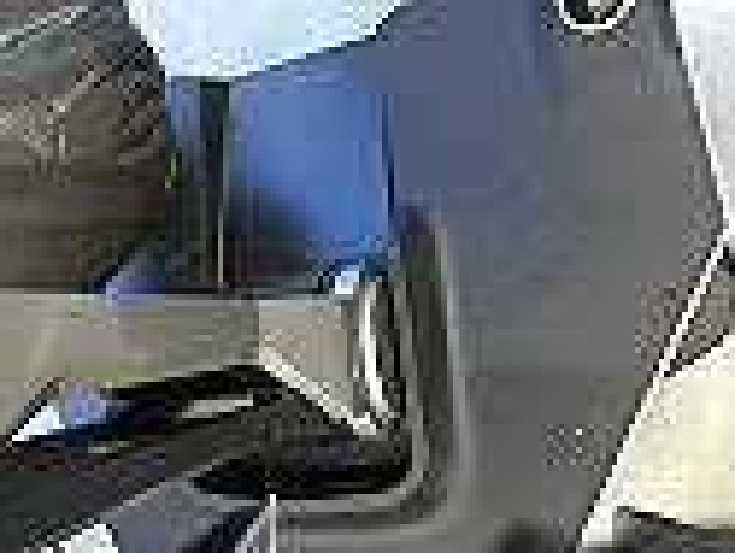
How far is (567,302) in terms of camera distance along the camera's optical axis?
379 mm

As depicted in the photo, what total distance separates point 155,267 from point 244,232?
0.089m

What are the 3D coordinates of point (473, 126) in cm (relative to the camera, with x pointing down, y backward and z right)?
(-11.9, -42.0, 8.4)

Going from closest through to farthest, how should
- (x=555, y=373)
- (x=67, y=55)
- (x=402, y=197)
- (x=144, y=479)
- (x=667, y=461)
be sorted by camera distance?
(x=144, y=479), (x=67, y=55), (x=555, y=373), (x=402, y=197), (x=667, y=461)

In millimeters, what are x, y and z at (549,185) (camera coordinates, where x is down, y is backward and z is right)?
(-68, -396, 136)

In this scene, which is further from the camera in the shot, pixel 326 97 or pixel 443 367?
pixel 326 97

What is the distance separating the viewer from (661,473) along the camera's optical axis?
619 mm

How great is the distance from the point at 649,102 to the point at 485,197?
13.4 cm

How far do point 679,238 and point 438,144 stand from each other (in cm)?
18.8

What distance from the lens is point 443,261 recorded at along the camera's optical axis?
40.7 centimetres

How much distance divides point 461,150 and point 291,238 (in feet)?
0.554

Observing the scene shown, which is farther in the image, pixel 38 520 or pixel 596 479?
pixel 596 479

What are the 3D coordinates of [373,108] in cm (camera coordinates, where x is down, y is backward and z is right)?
(-14.5, -45.8, 0.5)

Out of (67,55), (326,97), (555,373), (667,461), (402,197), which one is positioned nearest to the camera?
(67,55)

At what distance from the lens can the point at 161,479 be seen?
207 mm

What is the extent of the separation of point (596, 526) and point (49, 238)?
0.389 metres

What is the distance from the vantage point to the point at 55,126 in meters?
0.316

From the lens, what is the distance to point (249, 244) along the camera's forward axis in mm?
498

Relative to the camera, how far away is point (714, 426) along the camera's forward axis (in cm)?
59.3

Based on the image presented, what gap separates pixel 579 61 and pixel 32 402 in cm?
40.8

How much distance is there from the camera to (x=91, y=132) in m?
0.333

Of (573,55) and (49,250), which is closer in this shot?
(49,250)

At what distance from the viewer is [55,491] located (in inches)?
6.80
